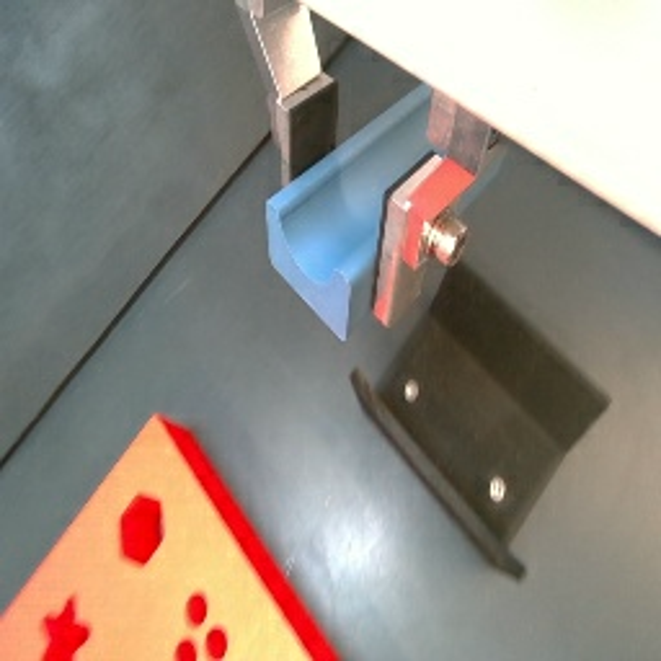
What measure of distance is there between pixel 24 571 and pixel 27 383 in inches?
4.64

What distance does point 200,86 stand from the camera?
0.358m

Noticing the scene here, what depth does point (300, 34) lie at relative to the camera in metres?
0.132

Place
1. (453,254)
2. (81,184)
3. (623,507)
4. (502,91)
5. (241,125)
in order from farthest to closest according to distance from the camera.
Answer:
(241,125) > (81,184) > (623,507) > (453,254) > (502,91)

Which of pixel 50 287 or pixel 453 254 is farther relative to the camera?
pixel 50 287

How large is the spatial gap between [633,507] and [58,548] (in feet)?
1.270

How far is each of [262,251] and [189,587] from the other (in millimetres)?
210

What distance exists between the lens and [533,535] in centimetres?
26.7

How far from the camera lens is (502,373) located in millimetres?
286

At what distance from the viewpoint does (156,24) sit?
0.336 metres

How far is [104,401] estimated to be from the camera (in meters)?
0.358

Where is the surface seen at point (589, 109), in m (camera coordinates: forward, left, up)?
(0.062, -0.041, 0.026)

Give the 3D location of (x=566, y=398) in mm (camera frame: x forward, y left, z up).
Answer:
(260, -158, -32)

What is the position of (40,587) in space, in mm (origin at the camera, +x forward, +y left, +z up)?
(273, 192, -130)

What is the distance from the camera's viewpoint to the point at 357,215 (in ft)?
0.484

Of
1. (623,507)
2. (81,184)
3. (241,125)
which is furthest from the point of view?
(241,125)

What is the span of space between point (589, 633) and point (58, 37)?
49.2cm

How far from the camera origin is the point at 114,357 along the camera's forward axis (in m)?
0.368

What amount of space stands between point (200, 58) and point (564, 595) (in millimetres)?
416

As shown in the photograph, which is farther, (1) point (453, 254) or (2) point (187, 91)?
(2) point (187, 91)

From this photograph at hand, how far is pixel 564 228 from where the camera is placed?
12.47 inches

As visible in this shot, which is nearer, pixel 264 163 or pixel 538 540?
pixel 538 540

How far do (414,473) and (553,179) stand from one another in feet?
0.703
